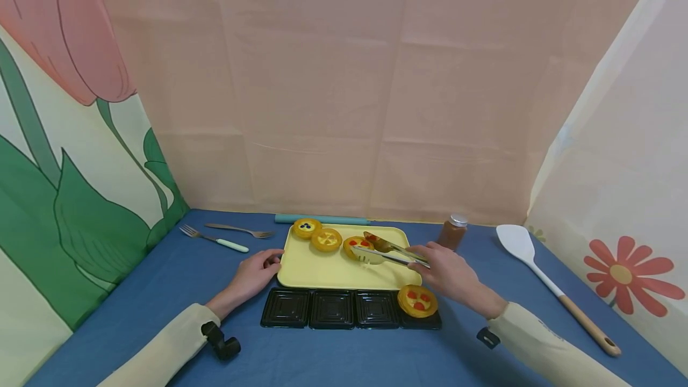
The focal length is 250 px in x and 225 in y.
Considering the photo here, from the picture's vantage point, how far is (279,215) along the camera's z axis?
70.8 centimetres

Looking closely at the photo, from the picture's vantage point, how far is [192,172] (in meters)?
0.636

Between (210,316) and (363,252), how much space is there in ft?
1.018

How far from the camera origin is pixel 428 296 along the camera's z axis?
0.495 metres

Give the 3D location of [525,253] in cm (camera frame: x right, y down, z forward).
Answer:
(46.1, 17.5, 66.5)

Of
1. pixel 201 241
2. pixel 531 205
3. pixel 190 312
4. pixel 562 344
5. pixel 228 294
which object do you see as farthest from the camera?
pixel 531 205

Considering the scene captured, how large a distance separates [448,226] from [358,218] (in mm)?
244

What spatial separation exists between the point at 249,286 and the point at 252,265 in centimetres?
4.8

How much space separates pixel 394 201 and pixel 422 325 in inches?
13.93

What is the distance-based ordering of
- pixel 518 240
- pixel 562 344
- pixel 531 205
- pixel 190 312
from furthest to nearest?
pixel 531 205, pixel 518 240, pixel 190 312, pixel 562 344

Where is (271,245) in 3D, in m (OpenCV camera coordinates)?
(-0.185, 0.140, 0.616)

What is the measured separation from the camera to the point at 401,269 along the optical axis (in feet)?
1.953

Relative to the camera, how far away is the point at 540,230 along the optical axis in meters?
0.760

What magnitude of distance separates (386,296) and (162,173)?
0.593 m

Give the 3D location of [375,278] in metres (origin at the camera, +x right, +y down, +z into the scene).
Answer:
(0.059, 0.206, 0.558)

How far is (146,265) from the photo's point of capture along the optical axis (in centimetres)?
54.1

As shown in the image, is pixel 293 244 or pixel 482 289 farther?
pixel 293 244

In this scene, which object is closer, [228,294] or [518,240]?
[228,294]

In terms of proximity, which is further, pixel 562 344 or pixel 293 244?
pixel 293 244

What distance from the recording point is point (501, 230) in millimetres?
716

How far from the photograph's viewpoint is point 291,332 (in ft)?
1.443

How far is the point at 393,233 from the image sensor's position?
2.275 feet

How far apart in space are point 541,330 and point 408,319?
0.209m
